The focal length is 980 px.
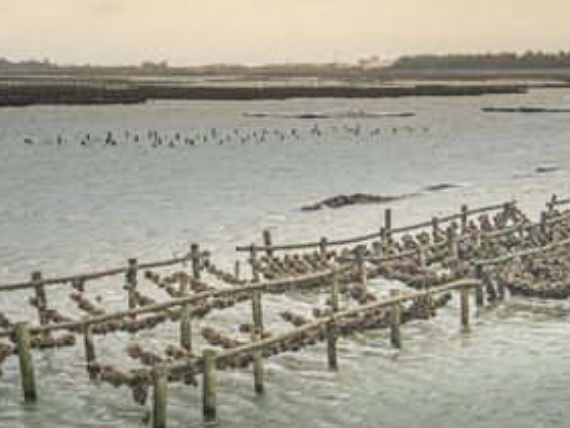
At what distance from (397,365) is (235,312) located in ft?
17.5

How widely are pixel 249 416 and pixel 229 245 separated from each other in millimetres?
15708

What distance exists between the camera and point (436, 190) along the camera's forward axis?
43.1m

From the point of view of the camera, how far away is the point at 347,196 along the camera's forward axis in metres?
39.0

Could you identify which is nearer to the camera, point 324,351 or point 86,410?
point 86,410

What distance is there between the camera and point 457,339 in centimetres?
1879

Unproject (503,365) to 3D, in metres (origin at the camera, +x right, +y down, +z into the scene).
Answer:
(3.80, 2.65, 16.82)

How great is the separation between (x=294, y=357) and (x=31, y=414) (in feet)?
15.0

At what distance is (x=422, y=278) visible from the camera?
23.4 meters

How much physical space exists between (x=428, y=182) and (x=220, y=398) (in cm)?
3244

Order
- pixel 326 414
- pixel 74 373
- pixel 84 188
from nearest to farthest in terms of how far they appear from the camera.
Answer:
pixel 326 414 < pixel 74 373 < pixel 84 188

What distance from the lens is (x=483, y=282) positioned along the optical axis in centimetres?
2119

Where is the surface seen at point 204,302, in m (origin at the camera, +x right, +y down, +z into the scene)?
(-1.65, 1.84, 20.82)

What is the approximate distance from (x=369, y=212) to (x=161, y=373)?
22.7m

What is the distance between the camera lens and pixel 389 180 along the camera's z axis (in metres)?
47.8

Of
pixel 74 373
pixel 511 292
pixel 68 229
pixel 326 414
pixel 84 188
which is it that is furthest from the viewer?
pixel 84 188

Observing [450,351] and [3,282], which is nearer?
[450,351]

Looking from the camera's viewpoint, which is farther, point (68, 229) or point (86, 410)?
point (68, 229)

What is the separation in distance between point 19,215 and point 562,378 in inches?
1012

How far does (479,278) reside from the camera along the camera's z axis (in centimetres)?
2074

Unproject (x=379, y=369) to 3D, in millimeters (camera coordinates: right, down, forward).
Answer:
(1623, 2672, 16809)

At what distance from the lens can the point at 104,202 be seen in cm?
4018

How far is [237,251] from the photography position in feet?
86.3
